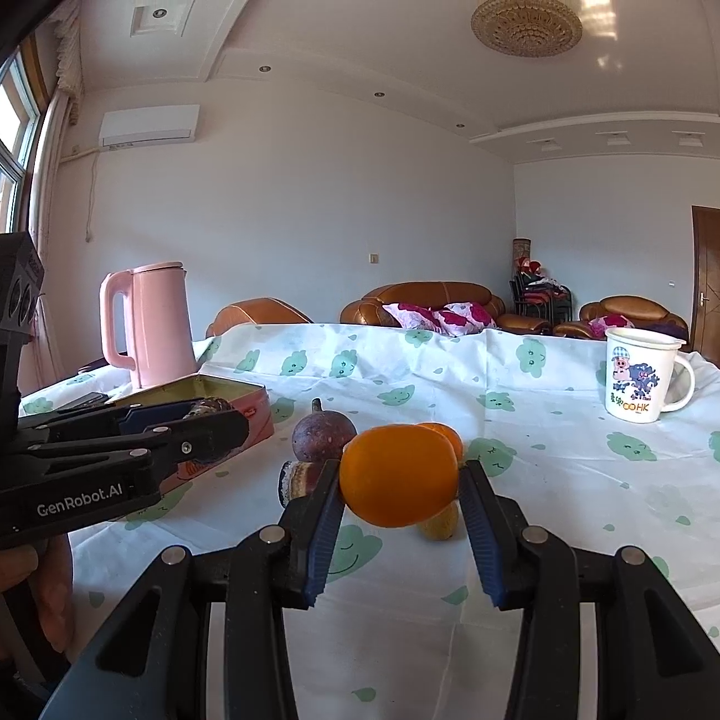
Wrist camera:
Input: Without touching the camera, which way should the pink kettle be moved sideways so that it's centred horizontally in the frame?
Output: right
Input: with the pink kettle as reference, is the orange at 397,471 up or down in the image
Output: down
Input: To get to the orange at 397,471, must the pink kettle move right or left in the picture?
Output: right
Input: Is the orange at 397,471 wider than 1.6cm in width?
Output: Yes.
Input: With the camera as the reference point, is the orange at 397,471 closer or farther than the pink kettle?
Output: closer
